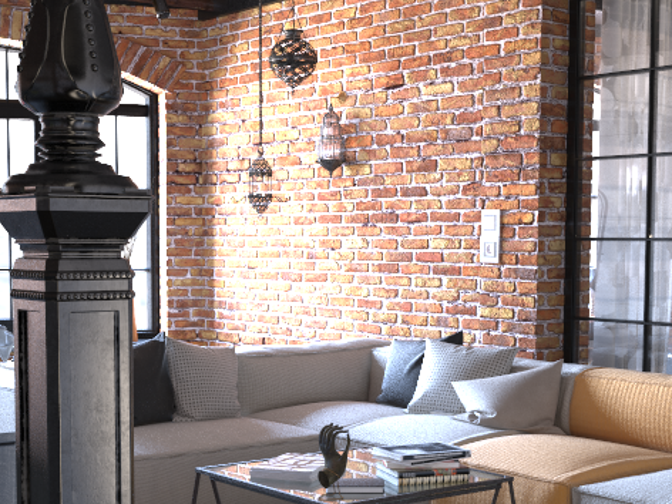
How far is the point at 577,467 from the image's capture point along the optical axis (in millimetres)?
4447

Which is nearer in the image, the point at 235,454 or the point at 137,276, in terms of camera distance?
the point at 235,454

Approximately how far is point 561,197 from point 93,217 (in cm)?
430

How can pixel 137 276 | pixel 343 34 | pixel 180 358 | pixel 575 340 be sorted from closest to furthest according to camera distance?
pixel 180 358, pixel 575 340, pixel 343 34, pixel 137 276

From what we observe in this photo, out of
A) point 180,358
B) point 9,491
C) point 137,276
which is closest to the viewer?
point 9,491

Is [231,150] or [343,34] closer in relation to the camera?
[343,34]

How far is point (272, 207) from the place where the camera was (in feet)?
25.0

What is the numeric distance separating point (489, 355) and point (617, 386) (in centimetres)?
67

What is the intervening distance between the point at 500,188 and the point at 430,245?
0.56m

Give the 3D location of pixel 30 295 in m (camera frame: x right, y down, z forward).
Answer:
(-0.48, 0.07, 2.00)

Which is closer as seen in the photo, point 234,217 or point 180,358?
point 180,358

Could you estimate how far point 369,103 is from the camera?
6.90 meters

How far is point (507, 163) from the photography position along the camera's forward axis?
6.08 m

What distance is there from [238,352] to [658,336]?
6.35ft

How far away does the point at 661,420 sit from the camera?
4889 mm

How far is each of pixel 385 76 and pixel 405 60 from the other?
0.18 m

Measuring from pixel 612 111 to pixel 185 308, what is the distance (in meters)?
3.42

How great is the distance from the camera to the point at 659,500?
13.2 ft

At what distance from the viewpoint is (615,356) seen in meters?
5.81

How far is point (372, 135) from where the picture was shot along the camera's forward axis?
6883 millimetres

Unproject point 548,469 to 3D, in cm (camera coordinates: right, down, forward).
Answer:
(76, 77, 445)

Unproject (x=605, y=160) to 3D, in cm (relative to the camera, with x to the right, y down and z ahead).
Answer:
(124, -42, 587)

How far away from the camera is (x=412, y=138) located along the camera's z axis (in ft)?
21.7
